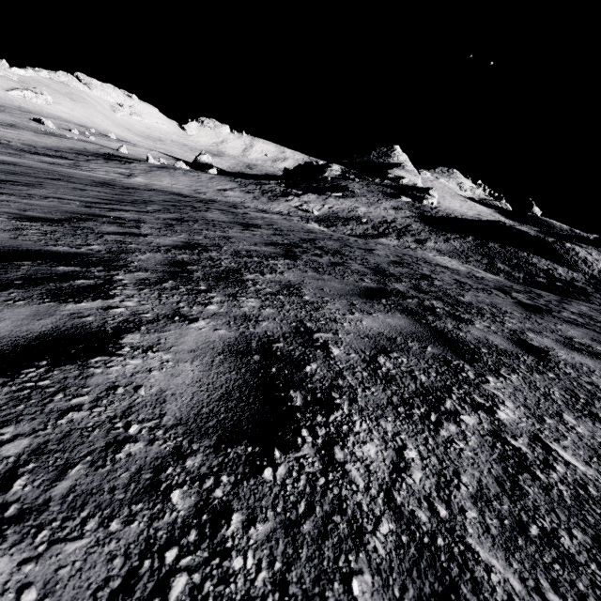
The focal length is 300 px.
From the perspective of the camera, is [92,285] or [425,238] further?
[425,238]

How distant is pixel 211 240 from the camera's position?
626cm

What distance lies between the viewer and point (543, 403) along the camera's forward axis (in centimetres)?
202

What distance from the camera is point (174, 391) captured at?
4.35 feet

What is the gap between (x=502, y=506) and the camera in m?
1.09

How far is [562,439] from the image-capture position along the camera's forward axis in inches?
64.3

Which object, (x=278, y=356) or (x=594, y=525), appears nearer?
(x=594, y=525)

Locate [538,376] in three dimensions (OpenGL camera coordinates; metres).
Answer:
(1.99, -0.63, -2.51)

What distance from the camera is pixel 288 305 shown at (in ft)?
9.64

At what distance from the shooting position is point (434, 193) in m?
52.1

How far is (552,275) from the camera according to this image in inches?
794

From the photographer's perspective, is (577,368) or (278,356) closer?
(278,356)

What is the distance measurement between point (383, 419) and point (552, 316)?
244 inches

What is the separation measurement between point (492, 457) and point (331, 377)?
0.83 meters

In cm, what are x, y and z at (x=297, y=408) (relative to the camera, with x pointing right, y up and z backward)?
(-2, -50, -140)

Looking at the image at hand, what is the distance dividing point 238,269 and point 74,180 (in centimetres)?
1459

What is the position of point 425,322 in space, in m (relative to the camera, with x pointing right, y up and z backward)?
(1.43, -0.25, -3.44)

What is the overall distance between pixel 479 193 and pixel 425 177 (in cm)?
1654

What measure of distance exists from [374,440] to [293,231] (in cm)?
1221

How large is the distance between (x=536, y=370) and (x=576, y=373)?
506 millimetres

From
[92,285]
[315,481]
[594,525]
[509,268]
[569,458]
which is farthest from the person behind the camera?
[509,268]

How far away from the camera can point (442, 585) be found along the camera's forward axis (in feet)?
2.60

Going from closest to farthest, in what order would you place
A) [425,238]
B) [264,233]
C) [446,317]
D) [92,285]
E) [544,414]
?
[544,414]
[92,285]
[446,317]
[264,233]
[425,238]
